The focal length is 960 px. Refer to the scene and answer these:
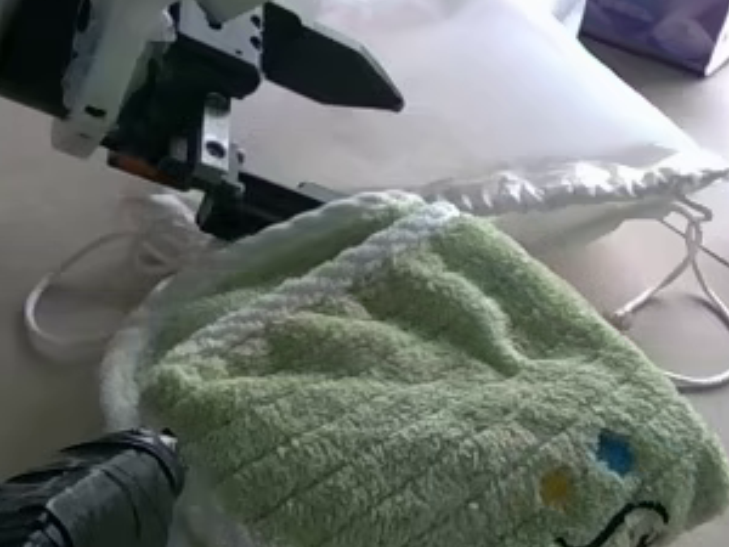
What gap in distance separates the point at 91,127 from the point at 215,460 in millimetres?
117

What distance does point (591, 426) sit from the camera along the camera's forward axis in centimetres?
23.6

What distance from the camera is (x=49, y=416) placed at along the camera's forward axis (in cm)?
27.3

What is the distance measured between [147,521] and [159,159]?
22.2 cm

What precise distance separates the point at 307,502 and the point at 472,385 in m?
0.059

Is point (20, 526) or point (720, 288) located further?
point (720, 288)

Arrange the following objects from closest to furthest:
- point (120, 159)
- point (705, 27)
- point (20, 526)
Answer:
point (20, 526) < point (120, 159) < point (705, 27)

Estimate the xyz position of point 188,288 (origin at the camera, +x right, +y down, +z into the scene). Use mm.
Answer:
(-49, 5, 272)

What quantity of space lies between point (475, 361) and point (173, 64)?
121 mm

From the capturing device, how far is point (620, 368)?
0.843 ft

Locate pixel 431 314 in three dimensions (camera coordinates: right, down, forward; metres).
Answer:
(0.019, 0.012, 0.266)

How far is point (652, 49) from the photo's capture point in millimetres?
552

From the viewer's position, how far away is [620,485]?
0.227 metres

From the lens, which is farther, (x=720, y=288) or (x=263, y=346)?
(x=720, y=288)

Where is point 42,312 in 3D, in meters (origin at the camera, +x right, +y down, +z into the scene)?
(-0.102, 0.013, 0.310)

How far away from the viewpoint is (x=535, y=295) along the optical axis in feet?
0.914

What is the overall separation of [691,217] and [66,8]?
266mm

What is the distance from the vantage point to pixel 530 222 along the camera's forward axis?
334mm

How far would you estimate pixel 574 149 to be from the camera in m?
0.365

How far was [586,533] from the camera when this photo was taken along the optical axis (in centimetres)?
21.9

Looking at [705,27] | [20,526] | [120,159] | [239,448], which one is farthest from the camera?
[705,27]

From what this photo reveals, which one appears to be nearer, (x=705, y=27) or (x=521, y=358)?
(x=521, y=358)

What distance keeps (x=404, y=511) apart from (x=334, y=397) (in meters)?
0.035
